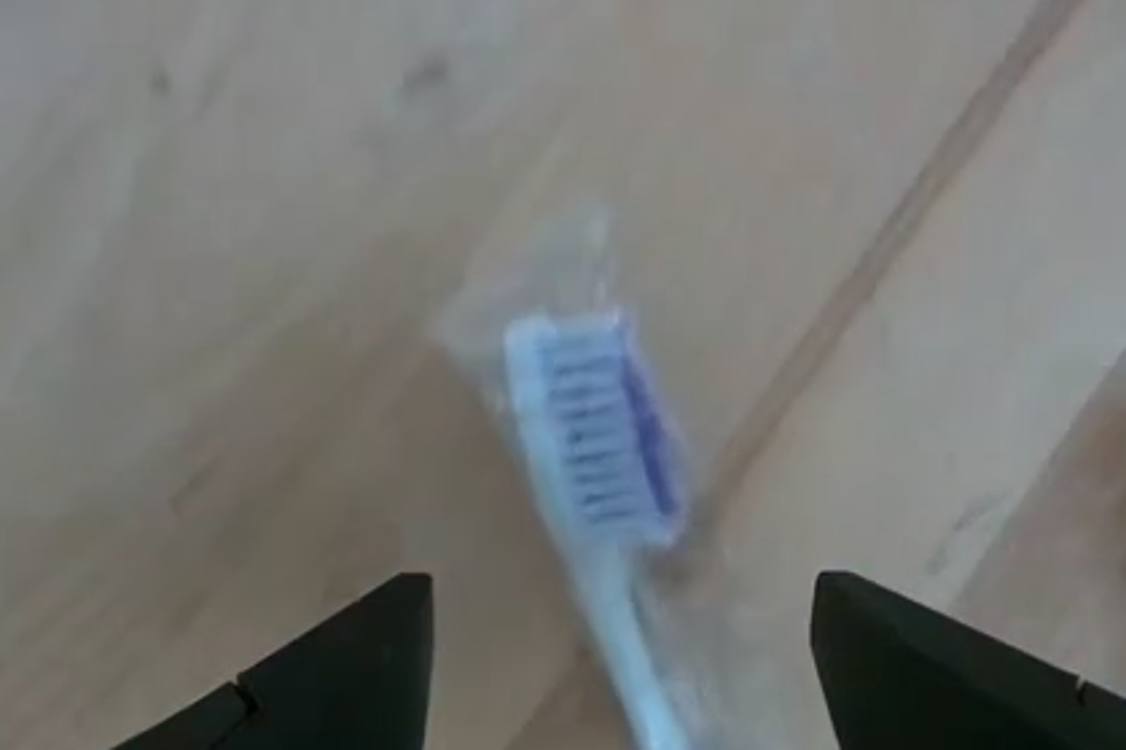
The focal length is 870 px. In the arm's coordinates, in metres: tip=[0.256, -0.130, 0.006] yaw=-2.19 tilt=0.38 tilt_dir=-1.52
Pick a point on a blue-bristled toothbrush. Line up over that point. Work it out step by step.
Blue-bristled toothbrush: pixel (589, 418)
Going straight down, the gripper lands at: (593, 582)
Offset right in the image ≈ -0.003 m
Offset up in the image ≈ 0.023 m
Image right, in the arm's axes = (cos(yaw), sin(yaw)) = (cos(-2.19), sin(-2.19)) = (-0.580, -0.814)
Image up, in the arm's axes = (-sin(yaw), cos(yaw)) = (0.814, -0.580)
Move = offset right × image right + offset up × image up = -0.003 × (-0.580, -0.814) + 0.023 × (0.814, -0.580) = (0.020, -0.011) m
Goal = tip + move = (0.256, -0.130) + (0.020, -0.011) = (0.276, -0.141) m
Distance to move = √(0.020² + (-0.011)²) = 0.023 m
Lined up before the move (within 0.02 m)? 0.023 ≥ 0.02, so no
